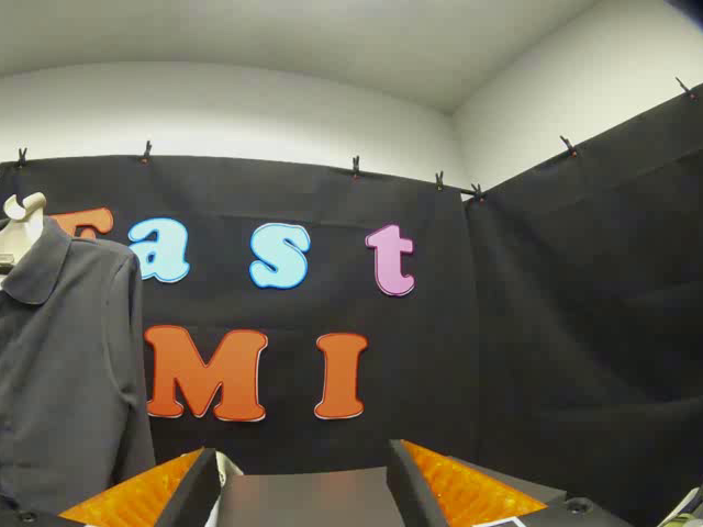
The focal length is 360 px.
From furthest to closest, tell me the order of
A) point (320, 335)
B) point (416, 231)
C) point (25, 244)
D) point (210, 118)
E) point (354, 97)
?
point (354, 97) → point (210, 118) → point (416, 231) → point (320, 335) → point (25, 244)

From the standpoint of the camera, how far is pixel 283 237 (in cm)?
124.8

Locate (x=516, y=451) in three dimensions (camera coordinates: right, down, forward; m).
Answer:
(0.658, 0.776, 1.078)

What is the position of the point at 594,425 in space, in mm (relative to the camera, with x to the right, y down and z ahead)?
(817, 550, 849)

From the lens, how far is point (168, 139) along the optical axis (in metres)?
1.714

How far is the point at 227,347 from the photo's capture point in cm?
105.3

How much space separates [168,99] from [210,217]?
1.325 meters

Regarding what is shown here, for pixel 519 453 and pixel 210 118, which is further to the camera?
pixel 210 118

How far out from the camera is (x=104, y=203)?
1064 millimetres

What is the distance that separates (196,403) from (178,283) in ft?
1.467

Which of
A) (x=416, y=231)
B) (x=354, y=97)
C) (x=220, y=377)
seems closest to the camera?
(x=220, y=377)

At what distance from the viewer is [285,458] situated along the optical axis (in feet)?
3.237

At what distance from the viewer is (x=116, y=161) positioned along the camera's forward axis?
1.138m

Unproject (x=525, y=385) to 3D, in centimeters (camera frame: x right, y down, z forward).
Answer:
(66.5, 49.2, 115.7)

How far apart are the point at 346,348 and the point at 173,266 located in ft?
2.185

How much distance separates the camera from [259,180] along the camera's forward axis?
1.315m

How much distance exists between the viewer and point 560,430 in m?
0.955

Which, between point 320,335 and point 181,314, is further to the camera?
point 320,335

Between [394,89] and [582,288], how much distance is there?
7.329ft

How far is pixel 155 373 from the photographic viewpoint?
3.090ft

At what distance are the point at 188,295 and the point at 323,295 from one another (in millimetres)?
454

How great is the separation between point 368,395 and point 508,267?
796 millimetres

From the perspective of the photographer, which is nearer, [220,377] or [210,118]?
[220,377]
